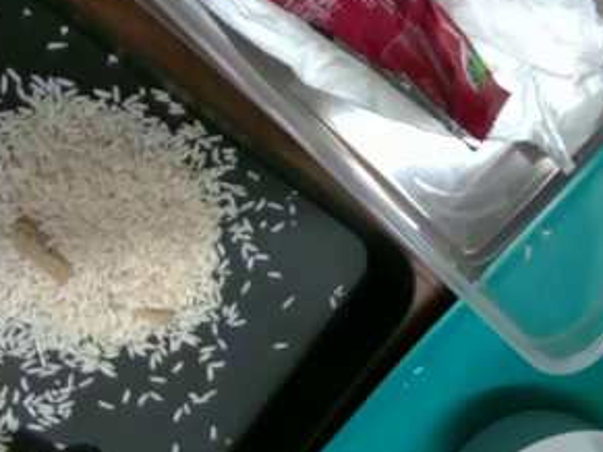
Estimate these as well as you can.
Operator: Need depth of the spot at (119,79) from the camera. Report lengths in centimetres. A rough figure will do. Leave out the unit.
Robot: 28
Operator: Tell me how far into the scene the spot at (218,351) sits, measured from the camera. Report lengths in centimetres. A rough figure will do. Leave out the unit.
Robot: 31
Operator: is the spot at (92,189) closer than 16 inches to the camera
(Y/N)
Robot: Y.
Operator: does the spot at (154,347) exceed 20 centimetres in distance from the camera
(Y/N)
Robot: Y.
